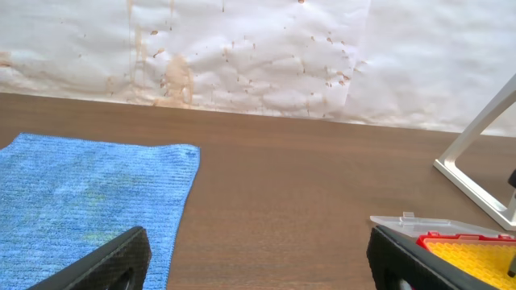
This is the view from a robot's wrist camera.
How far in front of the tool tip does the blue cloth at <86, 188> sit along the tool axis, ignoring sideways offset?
approx. 0.193 meters
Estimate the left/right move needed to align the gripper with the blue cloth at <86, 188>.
0.229 meters to the left
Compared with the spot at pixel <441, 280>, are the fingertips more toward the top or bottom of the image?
top
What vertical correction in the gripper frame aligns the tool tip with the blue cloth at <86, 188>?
0.128 meters down
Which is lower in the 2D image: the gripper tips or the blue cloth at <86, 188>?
the gripper tips
